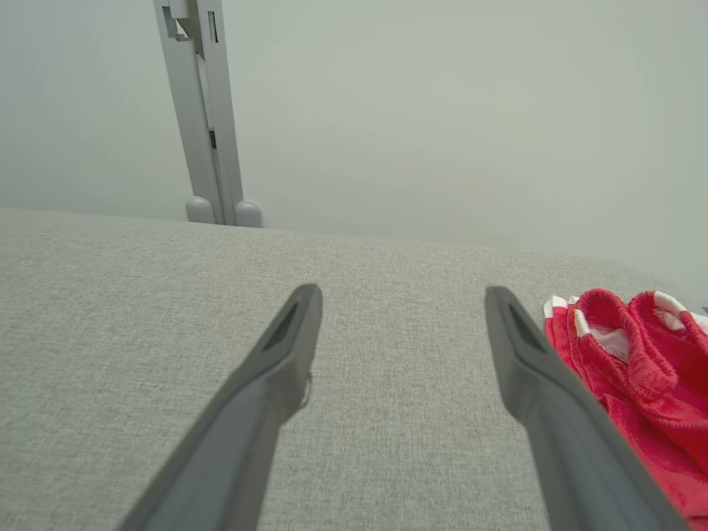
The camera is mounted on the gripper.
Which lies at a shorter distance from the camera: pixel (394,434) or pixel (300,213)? Pixel (394,434), I think.
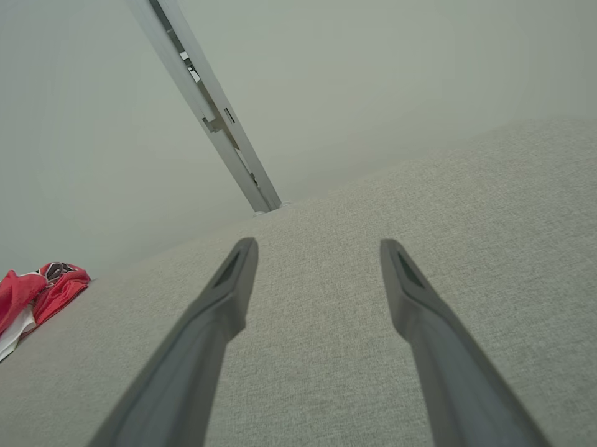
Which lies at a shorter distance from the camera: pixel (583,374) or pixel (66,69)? Pixel (583,374), I think.
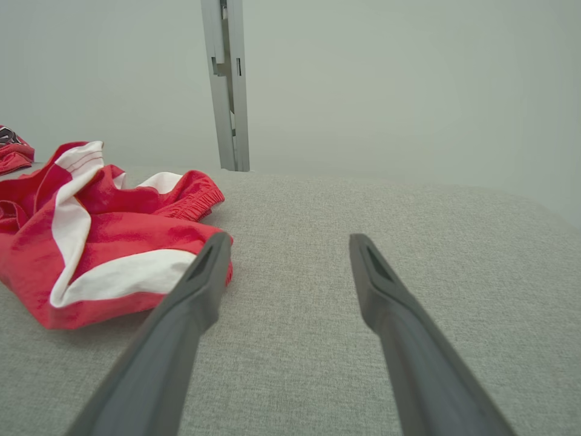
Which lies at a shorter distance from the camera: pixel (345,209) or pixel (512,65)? Pixel (345,209), I think.
